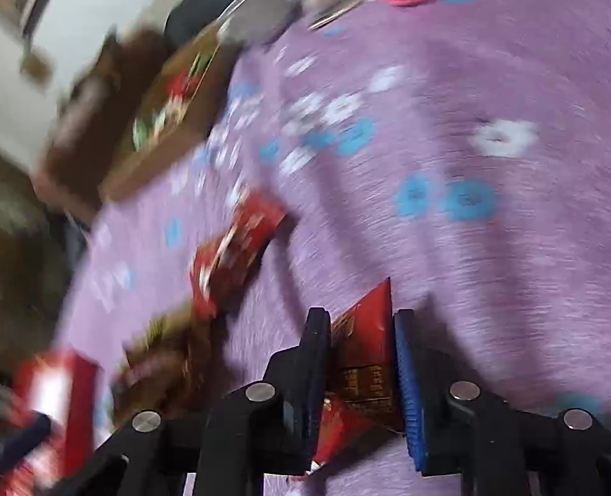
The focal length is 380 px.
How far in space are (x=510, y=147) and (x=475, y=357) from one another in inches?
3.44

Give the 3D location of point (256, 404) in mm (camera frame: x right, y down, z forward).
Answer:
(-12, 35, 78)

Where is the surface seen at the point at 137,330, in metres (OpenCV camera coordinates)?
(-0.142, 0.070, 0.291)

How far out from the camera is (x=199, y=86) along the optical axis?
386 millimetres

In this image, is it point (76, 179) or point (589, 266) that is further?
point (76, 179)

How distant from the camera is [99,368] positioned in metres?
0.31

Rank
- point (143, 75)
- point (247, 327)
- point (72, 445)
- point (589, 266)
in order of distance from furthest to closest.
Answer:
point (143, 75) > point (72, 445) > point (247, 327) > point (589, 266)

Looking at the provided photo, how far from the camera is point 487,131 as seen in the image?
14.6cm

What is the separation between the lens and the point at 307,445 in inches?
2.89

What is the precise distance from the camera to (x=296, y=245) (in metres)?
0.20

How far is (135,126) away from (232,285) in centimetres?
41.8

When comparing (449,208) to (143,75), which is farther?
(143,75)

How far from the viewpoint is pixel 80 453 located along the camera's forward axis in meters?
0.26

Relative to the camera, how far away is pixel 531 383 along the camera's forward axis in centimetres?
9.5

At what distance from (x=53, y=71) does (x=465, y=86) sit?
2.71 meters

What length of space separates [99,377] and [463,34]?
401mm

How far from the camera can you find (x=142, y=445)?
0.07 metres

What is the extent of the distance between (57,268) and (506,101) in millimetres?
2481

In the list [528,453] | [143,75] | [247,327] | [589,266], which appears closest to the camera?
[528,453]

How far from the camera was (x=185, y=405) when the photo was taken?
18.6 cm

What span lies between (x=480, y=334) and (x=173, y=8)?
1.89m

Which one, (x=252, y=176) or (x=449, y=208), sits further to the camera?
(x=252, y=176)

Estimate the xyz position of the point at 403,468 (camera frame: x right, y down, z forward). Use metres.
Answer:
(0.031, 0.076, 0.111)
